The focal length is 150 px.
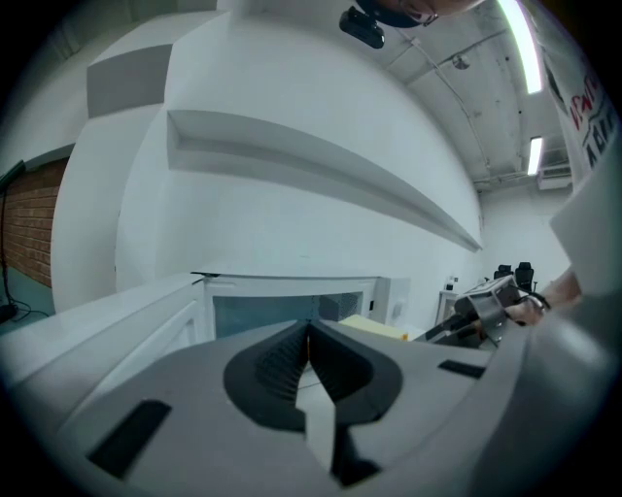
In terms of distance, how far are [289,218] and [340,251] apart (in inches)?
11.04

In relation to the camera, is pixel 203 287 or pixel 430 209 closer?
pixel 203 287

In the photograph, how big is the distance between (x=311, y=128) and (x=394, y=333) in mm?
633

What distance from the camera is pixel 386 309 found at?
0.29m

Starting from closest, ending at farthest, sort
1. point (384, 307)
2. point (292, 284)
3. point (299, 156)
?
point (292, 284) → point (384, 307) → point (299, 156)

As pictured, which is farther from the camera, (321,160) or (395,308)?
(321,160)

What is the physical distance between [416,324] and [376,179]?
1.20 meters

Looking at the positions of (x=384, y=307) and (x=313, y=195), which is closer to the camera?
(x=384, y=307)

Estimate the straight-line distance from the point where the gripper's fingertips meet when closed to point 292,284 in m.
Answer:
0.12

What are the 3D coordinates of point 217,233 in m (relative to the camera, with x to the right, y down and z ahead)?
(-0.329, -0.056, 0.462)

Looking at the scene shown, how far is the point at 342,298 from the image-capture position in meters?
0.36

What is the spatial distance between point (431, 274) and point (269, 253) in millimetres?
1370

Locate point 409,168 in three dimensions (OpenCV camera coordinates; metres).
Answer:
(0.579, -0.477, 0.702)

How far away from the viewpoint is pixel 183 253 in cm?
41.1

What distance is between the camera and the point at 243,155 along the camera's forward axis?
493mm

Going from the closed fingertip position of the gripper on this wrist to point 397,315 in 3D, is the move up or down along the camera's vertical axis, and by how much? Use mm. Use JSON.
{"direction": "down", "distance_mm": 104}

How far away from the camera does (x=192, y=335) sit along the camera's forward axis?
0.13m

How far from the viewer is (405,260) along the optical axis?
0.90m

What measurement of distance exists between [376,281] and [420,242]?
1001 mm

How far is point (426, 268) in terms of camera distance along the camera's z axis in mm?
1046

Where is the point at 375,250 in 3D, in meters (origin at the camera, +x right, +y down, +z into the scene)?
(0.357, 0.009, 0.771)

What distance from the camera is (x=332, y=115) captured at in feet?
1.59

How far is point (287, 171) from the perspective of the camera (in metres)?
0.57

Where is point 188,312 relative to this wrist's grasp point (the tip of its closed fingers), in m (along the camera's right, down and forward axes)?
(-0.132, 0.010, 0.006)

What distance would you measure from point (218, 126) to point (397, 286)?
0.74 metres

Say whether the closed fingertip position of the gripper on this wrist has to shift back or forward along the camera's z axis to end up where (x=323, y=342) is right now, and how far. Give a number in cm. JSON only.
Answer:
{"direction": "back", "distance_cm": 2.0}

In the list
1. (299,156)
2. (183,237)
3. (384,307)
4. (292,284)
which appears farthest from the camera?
(299,156)
